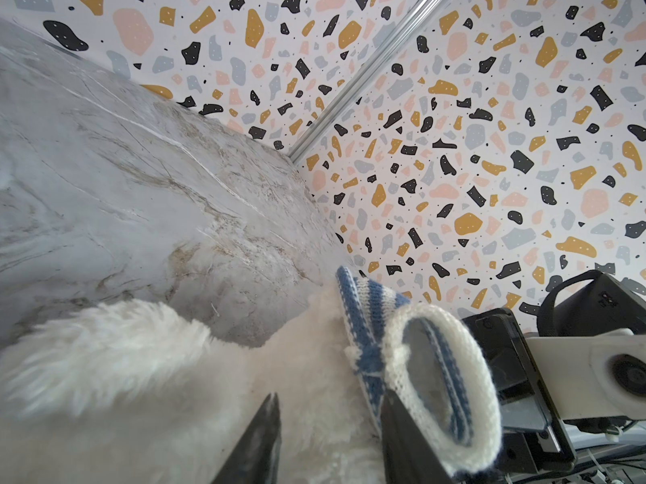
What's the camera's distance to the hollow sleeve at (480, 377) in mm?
95 millimetres
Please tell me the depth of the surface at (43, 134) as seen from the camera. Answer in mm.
299 millimetres
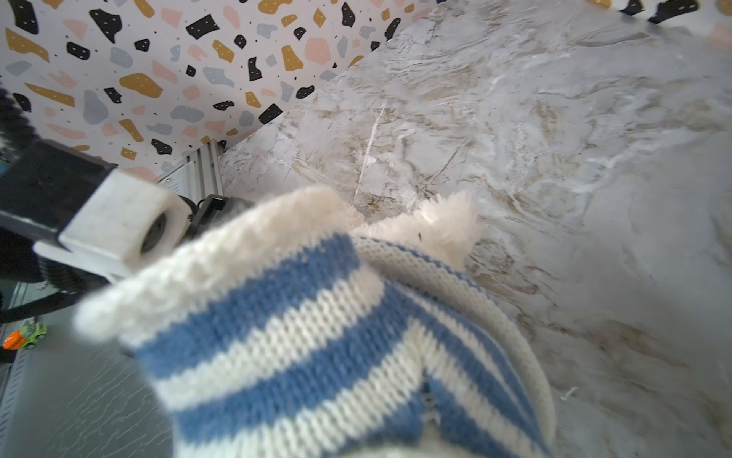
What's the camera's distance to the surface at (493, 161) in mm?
359 millimetres
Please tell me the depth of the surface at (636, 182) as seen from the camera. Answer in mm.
292 millimetres
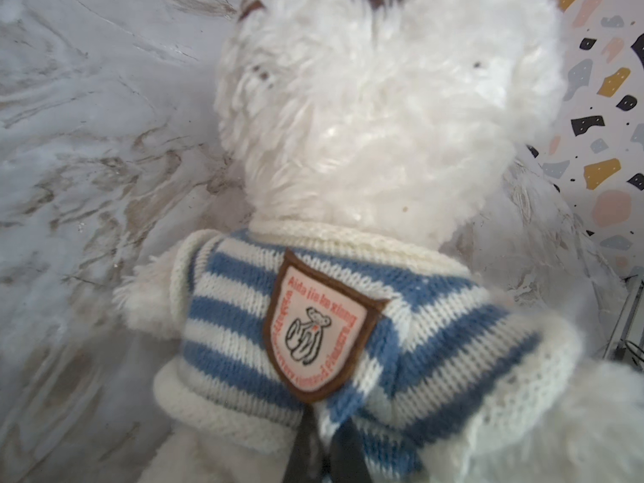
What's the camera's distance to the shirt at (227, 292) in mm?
96 millimetres
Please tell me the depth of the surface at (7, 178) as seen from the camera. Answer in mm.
157 millimetres
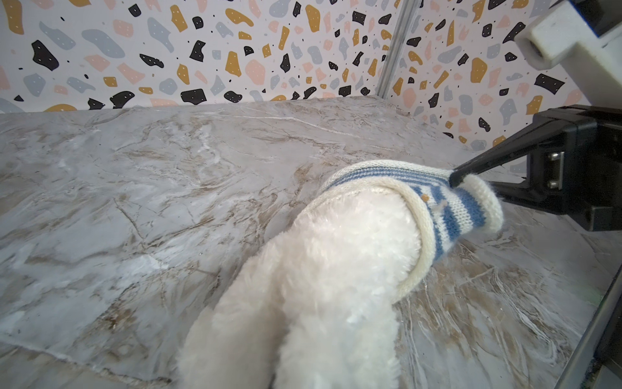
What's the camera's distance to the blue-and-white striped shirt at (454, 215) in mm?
155 millimetres
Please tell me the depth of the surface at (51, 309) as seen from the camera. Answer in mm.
199 millimetres
